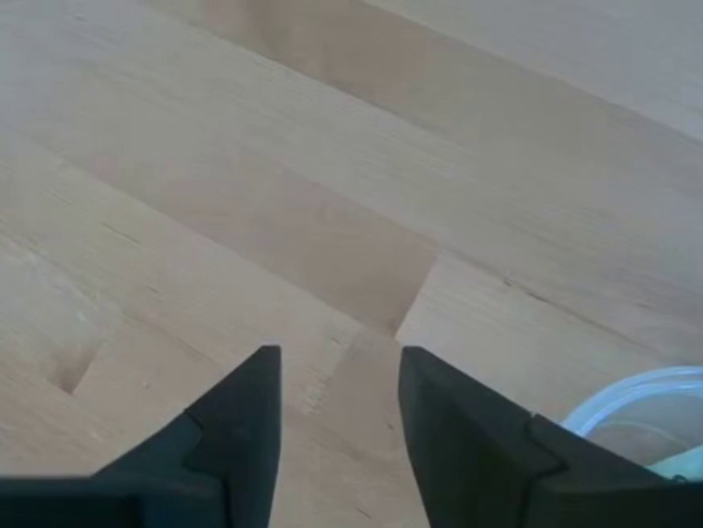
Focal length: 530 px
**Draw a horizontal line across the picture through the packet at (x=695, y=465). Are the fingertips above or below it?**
above

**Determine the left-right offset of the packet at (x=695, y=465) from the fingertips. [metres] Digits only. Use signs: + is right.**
+0.141

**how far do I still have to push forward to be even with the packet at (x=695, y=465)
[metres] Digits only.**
0.066

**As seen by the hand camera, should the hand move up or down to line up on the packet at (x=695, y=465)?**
down

